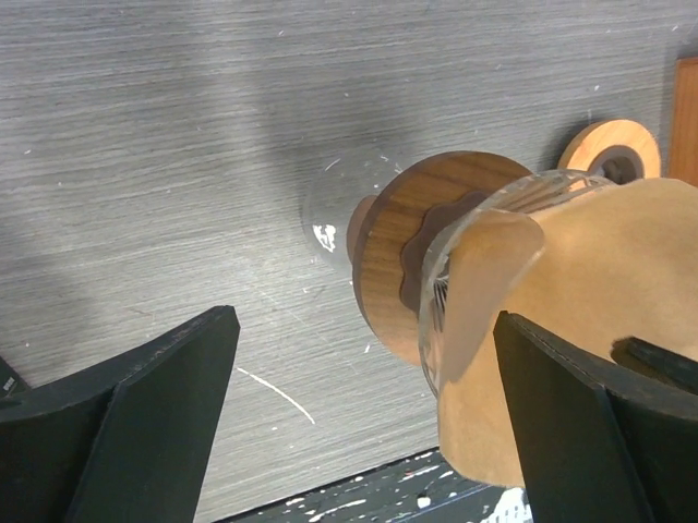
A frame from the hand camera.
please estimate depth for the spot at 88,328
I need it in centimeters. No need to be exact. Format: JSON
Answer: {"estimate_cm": 30}
